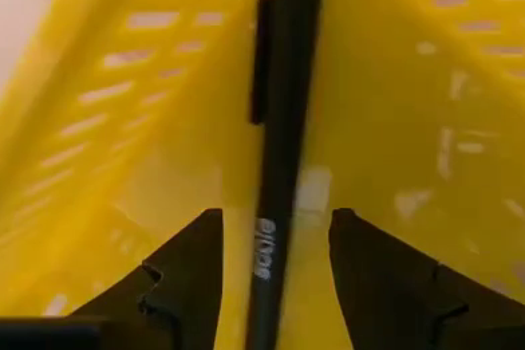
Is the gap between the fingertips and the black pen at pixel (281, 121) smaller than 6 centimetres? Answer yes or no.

yes

